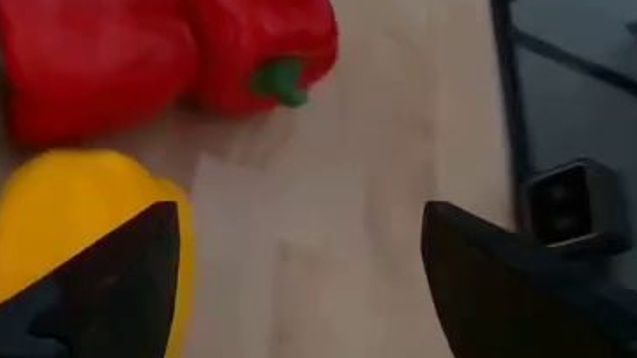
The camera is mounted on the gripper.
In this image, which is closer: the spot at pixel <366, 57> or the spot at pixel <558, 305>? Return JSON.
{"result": "spot at pixel <558, 305>"}
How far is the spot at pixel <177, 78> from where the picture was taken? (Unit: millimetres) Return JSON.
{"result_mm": 223}
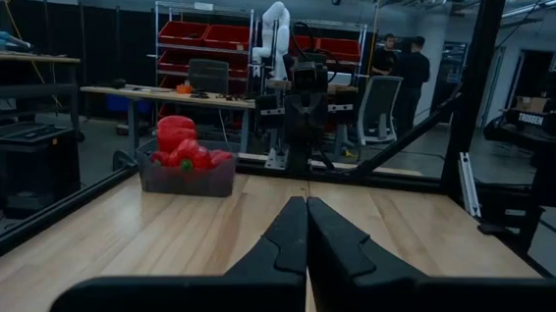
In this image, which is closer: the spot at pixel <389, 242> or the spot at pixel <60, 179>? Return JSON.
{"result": "spot at pixel <389, 242>"}
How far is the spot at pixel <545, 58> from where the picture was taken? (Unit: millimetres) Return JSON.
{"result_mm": 4335}
